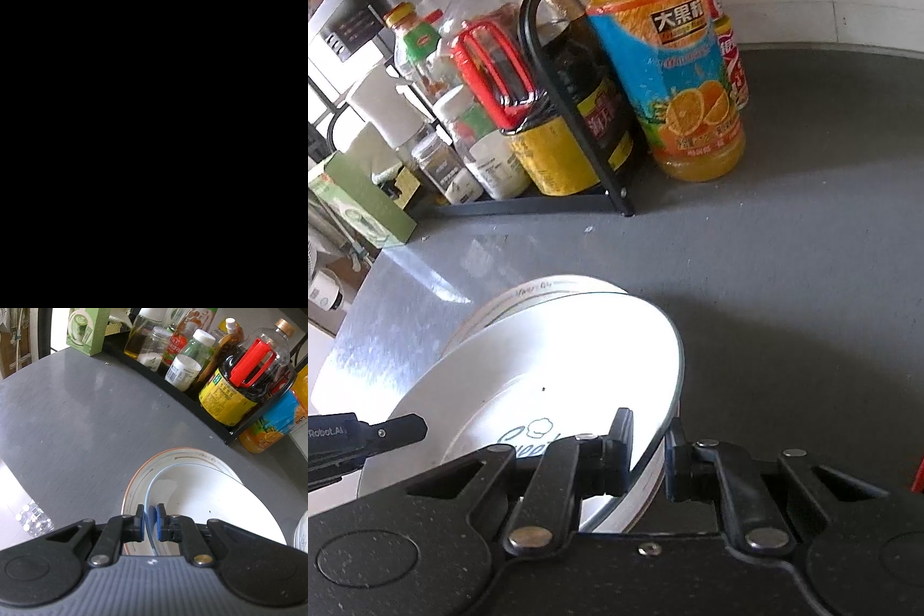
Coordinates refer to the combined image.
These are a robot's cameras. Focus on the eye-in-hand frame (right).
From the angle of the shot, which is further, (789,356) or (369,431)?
(789,356)

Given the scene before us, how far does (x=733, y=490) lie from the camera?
6.9 cm

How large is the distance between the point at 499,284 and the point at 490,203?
0.341ft

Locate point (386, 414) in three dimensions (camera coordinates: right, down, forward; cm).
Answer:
(-24.1, 10.7, 35.5)

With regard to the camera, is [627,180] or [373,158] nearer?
[627,180]

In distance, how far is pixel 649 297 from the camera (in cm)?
28.9

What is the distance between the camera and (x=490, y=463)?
0.080 meters

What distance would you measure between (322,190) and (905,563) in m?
0.624

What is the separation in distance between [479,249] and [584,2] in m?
0.274

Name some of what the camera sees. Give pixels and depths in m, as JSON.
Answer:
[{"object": "plate", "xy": [557, 379], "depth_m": 0.205}, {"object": "orange juice bottle", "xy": [681, 87], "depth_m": 0.244}]

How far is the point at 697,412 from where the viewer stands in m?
0.233

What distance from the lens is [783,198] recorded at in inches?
11.14

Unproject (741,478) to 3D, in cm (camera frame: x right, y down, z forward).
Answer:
(2.5, 3.5, 7.3)

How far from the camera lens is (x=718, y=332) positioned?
9.96 inches

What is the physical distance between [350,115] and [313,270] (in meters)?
0.940

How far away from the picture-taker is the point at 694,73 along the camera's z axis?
237 mm

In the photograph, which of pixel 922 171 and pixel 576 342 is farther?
pixel 922 171

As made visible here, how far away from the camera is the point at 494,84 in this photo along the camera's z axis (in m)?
0.266
